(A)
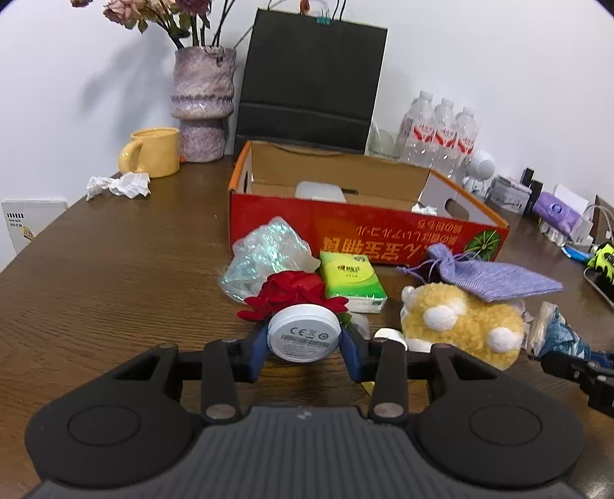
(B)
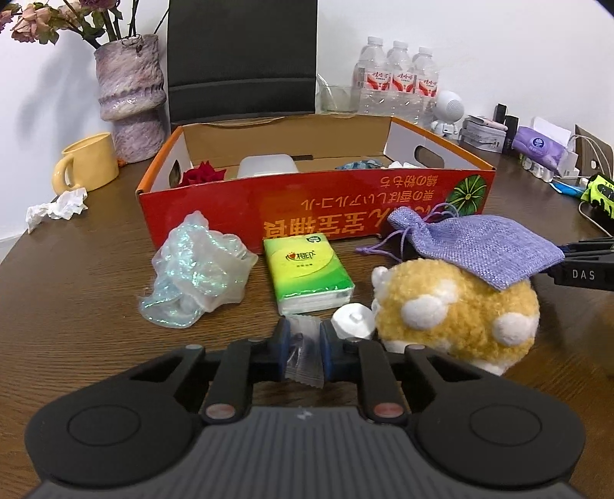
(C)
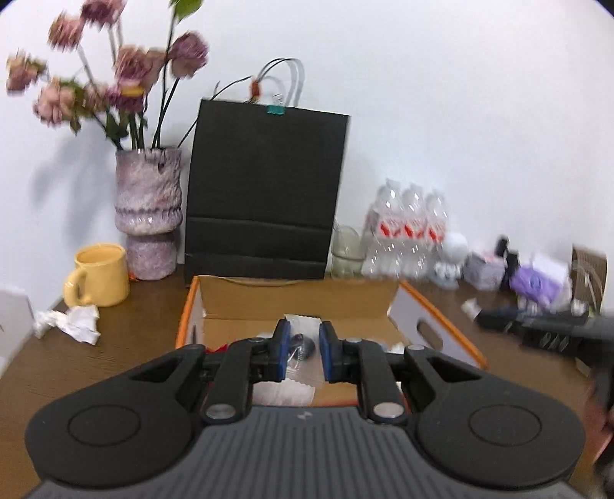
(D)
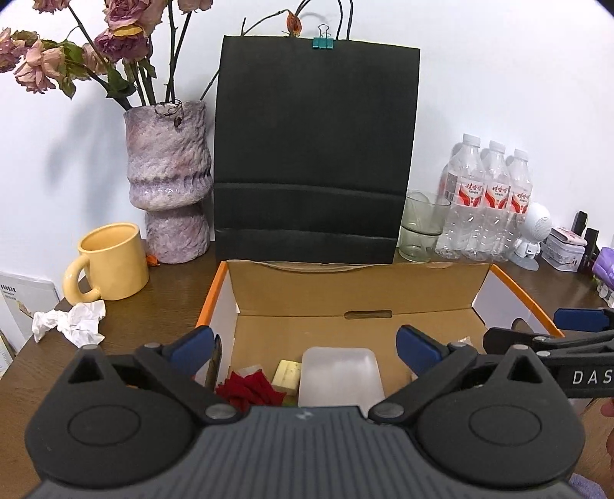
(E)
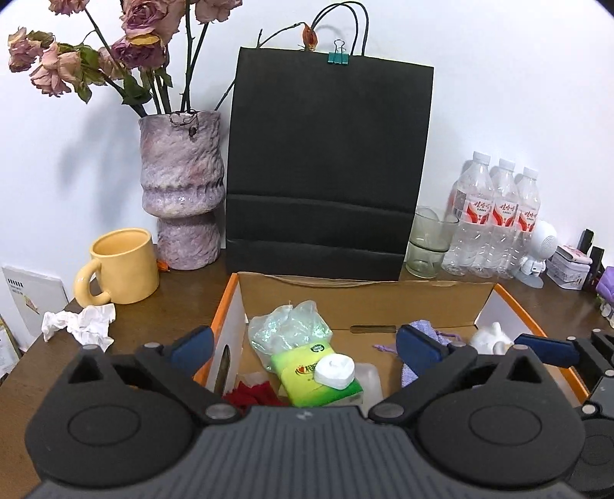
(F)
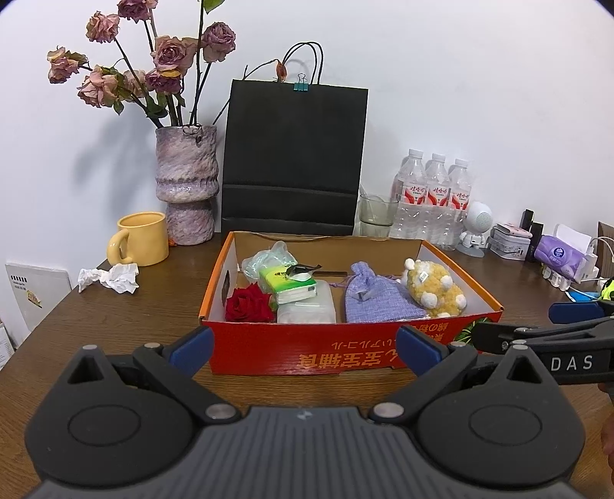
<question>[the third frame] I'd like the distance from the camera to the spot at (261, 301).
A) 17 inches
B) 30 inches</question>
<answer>A)</answer>
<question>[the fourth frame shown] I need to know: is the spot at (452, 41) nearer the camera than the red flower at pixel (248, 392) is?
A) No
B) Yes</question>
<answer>A)</answer>
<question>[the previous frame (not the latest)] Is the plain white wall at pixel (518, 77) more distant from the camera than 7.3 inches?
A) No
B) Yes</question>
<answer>B)</answer>
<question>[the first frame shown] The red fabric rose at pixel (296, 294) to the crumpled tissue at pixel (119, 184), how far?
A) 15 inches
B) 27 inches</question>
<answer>A)</answer>
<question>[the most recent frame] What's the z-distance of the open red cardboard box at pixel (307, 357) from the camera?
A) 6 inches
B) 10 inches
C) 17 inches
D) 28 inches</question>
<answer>B)</answer>
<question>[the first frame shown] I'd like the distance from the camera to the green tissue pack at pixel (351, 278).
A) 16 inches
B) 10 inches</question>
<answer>B)</answer>
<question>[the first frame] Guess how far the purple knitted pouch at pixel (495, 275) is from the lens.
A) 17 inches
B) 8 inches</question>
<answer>B)</answer>
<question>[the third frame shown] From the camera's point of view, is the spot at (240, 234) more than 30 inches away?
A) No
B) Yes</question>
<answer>A)</answer>
